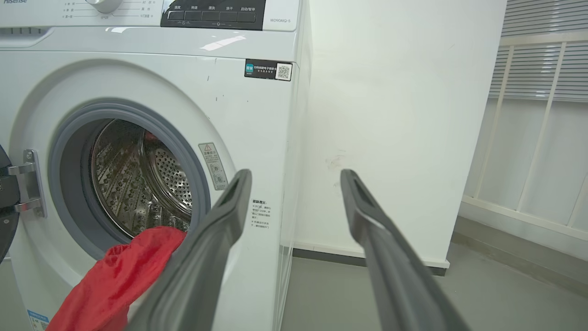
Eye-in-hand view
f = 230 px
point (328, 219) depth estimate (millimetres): 1052
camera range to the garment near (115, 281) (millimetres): 364
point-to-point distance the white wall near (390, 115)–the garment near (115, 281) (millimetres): 979
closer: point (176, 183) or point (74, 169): point (74, 169)
